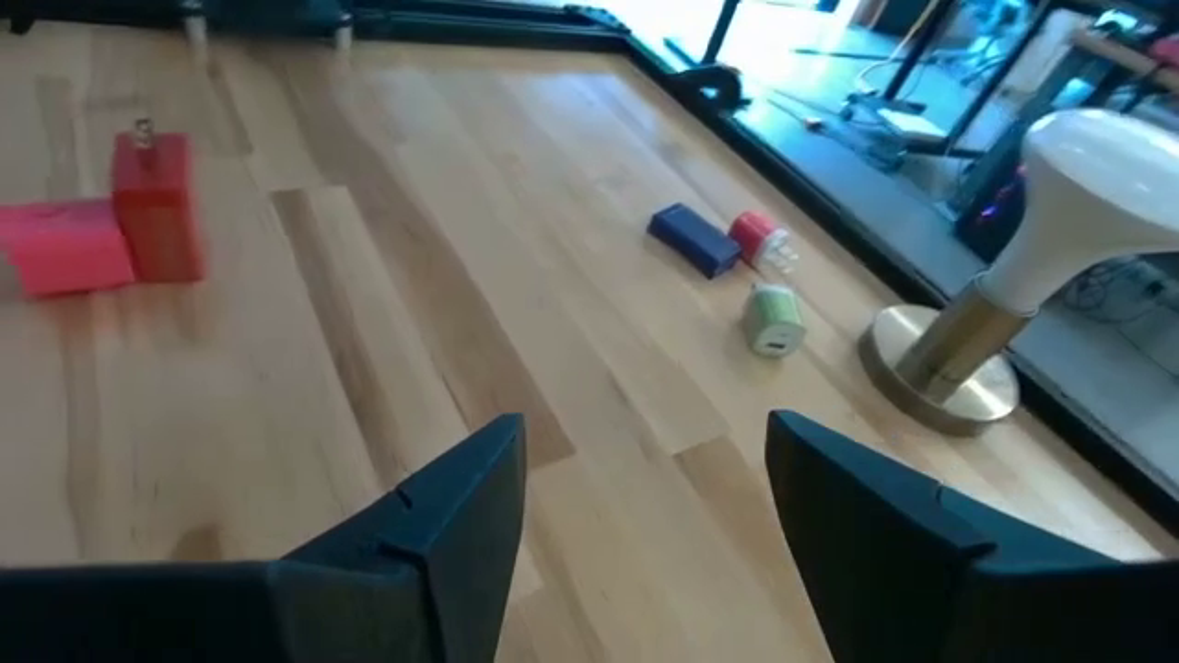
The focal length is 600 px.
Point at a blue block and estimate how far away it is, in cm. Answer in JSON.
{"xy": [677, 227], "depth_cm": 42.2}
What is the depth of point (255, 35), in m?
0.481
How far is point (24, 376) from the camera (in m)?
0.237
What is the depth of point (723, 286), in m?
0.416
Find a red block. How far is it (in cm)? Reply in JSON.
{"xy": [153, 168], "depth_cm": 26.1}
